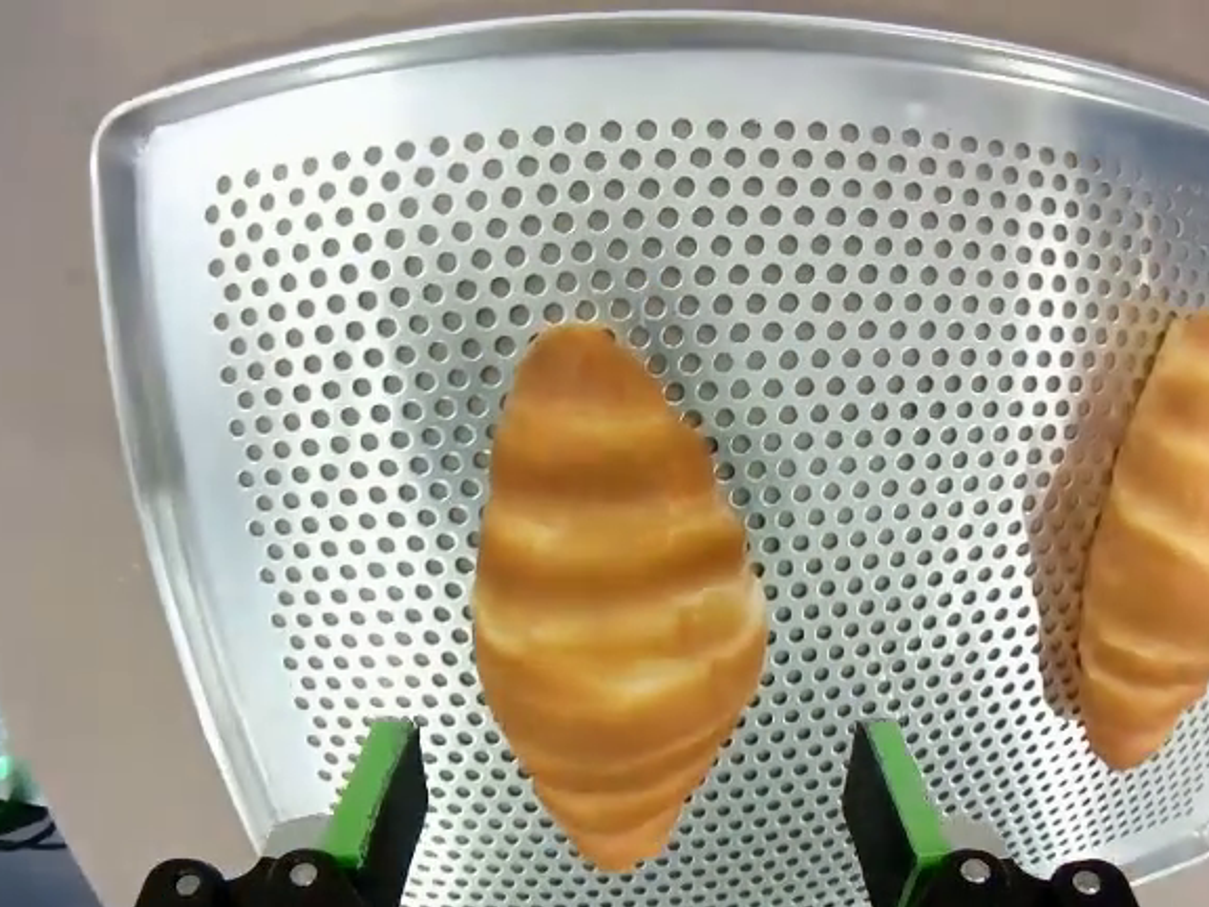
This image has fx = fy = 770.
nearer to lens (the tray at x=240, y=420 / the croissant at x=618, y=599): The croissant
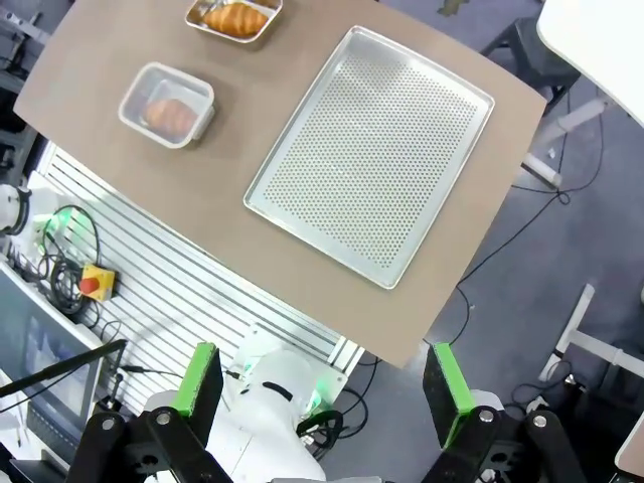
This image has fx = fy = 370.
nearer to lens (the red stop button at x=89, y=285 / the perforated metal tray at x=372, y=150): The perforated metal tray
